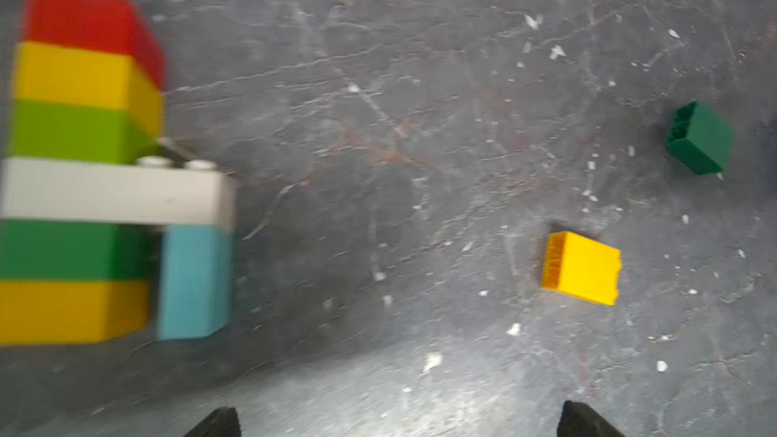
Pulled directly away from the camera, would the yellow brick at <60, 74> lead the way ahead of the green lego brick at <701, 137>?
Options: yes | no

no

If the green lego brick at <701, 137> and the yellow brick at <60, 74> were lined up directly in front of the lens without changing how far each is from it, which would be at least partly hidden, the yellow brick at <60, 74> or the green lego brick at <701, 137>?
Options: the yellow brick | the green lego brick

the green lego brick

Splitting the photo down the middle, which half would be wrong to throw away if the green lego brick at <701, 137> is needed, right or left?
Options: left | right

right

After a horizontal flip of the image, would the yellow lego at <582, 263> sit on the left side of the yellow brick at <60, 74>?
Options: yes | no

yes

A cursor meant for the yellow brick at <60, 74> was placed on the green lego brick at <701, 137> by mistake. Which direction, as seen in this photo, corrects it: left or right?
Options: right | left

left

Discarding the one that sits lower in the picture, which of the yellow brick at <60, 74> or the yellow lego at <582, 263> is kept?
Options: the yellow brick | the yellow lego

the yellow brick

